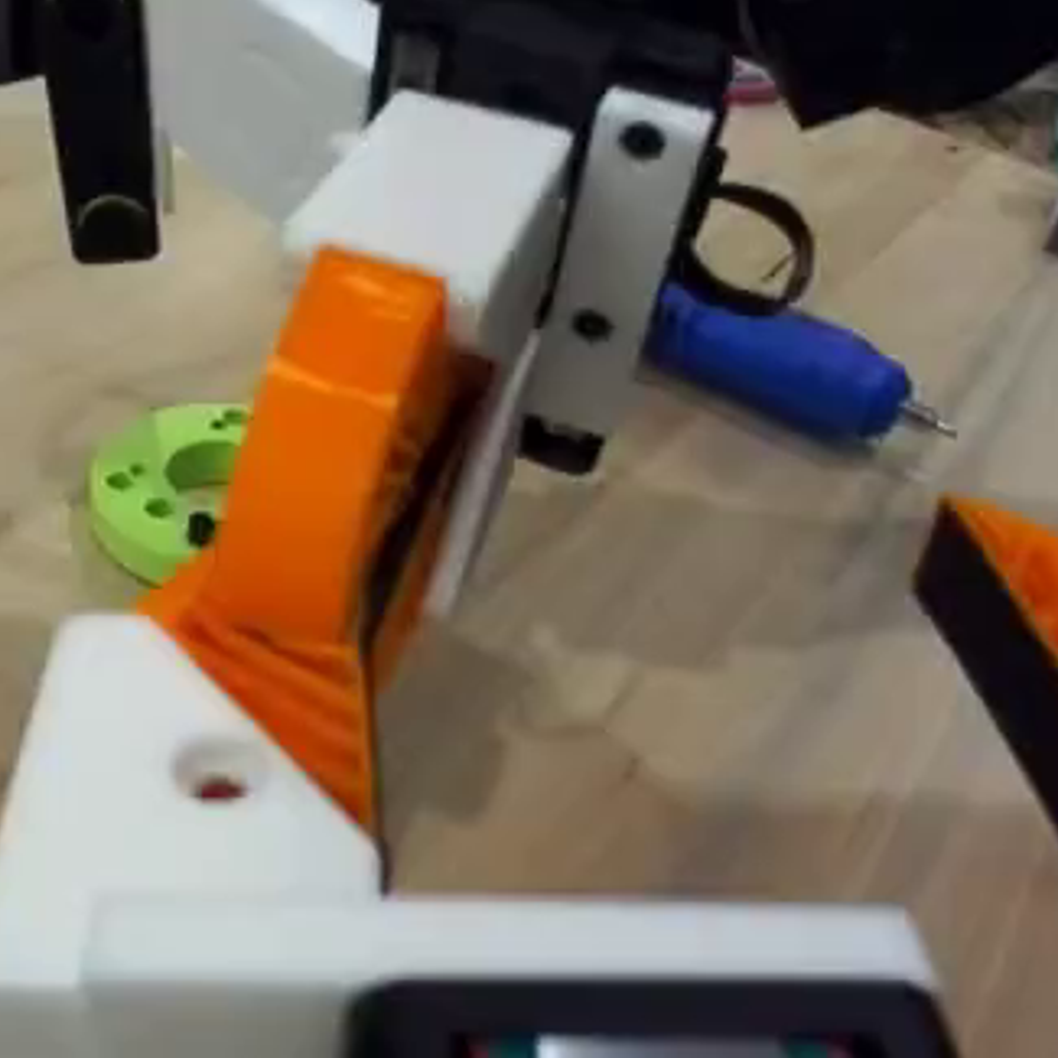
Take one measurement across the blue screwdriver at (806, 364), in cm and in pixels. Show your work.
True span ≈ 4.6 cm
Opposite edges: (781, 422), (825, 324)
Span in the image = √((825 - 781)² + (422 - 324)²) = 107 px
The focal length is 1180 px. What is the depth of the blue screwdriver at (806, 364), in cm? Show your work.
Distance from the camera = focal length × true span / span in the image = 1180 × 4.6 / 107 = 50.7 cm
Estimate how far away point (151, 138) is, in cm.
30.5
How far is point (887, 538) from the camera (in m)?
0.48
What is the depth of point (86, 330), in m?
0.51
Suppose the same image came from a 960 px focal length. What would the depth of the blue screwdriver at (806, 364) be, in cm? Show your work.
Distance from the camera = focal length × true span / span in the image = 960 × 4.6 / 107 = 41.3 cm
